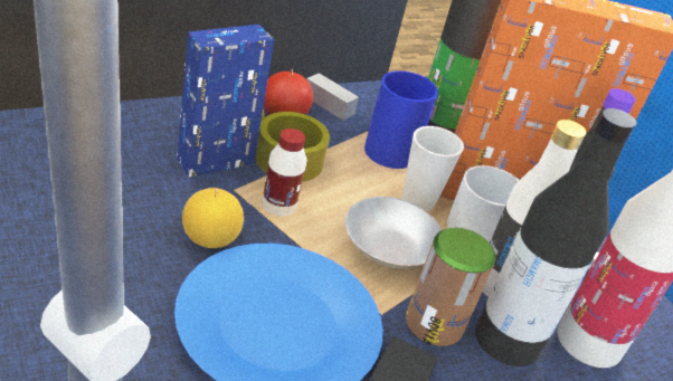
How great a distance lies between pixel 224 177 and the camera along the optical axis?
3.332ft

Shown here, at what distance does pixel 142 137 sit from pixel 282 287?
1.048 ft

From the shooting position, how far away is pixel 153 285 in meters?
0.845

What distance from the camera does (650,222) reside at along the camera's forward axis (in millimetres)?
773

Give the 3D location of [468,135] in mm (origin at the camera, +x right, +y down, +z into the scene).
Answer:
(169, -70, 1009)

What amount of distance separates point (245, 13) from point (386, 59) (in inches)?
12.81

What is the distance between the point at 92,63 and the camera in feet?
1.326

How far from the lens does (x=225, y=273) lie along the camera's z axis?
2.836ft

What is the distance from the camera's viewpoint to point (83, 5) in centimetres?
38.2

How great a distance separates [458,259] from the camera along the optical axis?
79.0 centimetres

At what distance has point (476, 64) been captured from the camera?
1.076 m

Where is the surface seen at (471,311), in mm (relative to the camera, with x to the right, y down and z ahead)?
(142, 128, 834)

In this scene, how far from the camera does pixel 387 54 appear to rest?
151.8 centimetres

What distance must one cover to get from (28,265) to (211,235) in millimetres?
199

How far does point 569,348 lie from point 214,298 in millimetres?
401

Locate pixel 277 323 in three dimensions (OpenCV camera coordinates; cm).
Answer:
(-6.3, 14.2, 83.2)

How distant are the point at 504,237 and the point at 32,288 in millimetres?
516

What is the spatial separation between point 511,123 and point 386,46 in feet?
1.844
